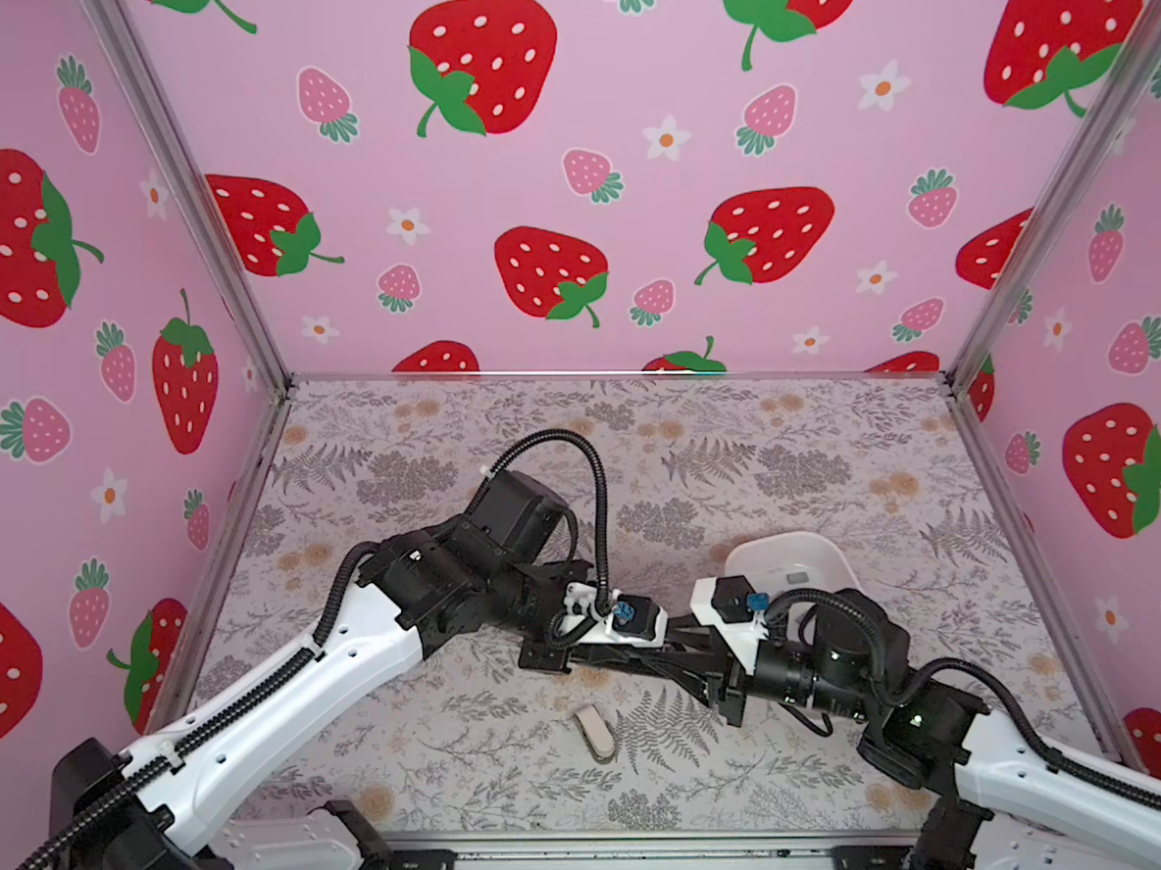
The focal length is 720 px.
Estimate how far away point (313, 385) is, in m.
1.234
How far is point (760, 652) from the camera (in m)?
0.644
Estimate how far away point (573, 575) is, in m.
0.648
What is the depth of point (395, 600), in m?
0.500
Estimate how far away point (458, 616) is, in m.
0.518
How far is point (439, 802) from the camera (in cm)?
81.5
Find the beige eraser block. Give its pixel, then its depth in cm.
(590, 722), 84.3 cm
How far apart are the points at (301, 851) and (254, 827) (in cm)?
5.1
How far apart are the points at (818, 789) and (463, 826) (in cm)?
40.6
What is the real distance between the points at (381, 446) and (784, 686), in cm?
75.2
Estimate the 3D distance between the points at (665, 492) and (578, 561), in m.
0.455
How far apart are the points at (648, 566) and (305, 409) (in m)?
0.634
